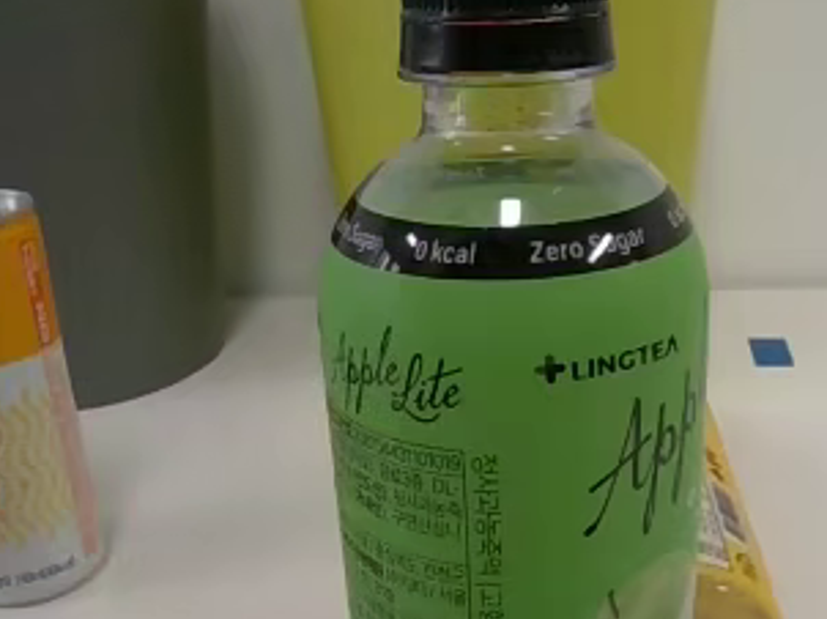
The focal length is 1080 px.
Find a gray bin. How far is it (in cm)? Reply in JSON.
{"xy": [75, 53], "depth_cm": 45.2}
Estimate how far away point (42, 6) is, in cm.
43.6
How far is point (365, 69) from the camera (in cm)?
44.2
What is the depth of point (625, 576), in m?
0.17
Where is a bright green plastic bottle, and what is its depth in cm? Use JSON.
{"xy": [513, 346], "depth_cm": 14.9}
